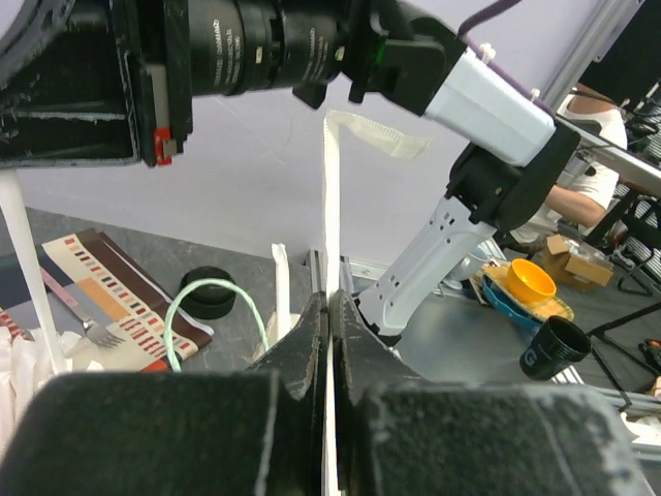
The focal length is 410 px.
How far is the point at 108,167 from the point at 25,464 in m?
0.791

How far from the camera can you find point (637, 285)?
3.472m

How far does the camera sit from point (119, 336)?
1.834 feet

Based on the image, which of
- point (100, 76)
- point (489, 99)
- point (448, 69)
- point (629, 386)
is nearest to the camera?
point (100, 76)

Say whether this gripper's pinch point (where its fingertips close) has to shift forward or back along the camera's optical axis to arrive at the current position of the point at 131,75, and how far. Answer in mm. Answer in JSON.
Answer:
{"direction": "forward", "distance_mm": 27}

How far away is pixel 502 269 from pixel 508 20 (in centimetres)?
53.4

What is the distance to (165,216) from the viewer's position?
2.544 ft

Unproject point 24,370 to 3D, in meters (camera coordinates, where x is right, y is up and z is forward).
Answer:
(-0.237, -0.092, 0.304)

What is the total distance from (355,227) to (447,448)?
81.9cm

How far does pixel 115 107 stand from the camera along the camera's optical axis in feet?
0.613

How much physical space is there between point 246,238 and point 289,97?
298 mm

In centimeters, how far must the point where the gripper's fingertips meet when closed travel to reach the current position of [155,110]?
12.1

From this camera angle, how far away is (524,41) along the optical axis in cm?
67.6

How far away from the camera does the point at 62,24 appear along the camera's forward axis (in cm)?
15.7

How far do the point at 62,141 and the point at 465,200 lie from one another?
38.9 cm

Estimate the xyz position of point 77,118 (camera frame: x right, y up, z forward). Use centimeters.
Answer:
(-11.8, 6.0, 18.2)

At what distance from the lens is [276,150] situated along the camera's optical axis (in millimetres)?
723

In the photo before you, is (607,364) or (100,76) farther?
(607,364)

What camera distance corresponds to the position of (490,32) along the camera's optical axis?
0.661 metres

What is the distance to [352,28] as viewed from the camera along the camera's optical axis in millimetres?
240

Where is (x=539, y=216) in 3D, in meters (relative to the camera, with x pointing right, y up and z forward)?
(0.711, 0.115, 1.408)

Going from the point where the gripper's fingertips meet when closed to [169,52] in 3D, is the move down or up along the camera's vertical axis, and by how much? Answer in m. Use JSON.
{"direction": "up", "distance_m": 0.103}

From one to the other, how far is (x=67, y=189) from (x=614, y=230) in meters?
4.241

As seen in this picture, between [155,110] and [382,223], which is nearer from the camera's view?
[155,110]

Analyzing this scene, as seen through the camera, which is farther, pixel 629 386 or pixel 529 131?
pixel 629 386

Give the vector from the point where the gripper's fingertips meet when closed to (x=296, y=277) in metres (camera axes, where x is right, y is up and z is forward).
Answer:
(-0.075, -0.036, 0.643)

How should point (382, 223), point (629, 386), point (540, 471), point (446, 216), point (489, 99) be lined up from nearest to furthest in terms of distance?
point (540, 471) < point (489, 99) < point (446, 216) < point (382, 223) < point (629, 386)
